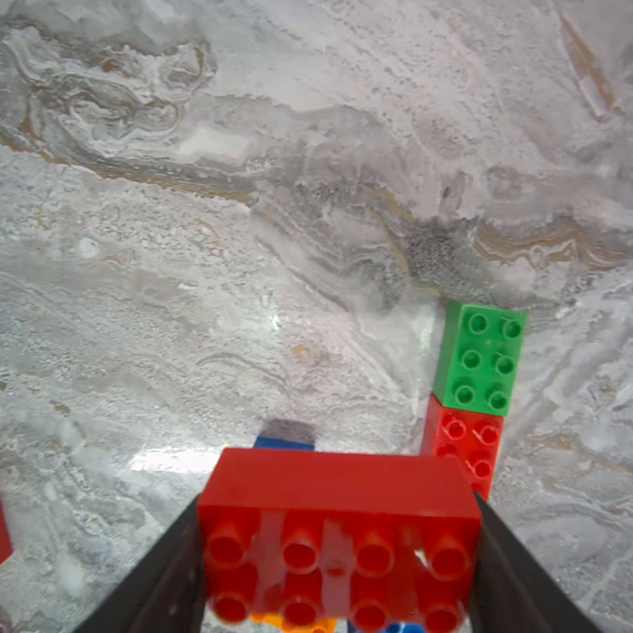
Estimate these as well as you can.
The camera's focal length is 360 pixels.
Only counting the approach direction, the green brick at (x=480, y=359) is forward of the fingertip plane by seven centimetres.
The sideways correction needed to align the end effector with the green brick at (x=480, y=359) is seven centimetres to the right.
The gap between the jaw tips and the long red brick at (x=342, y=547) is about two centimetres.
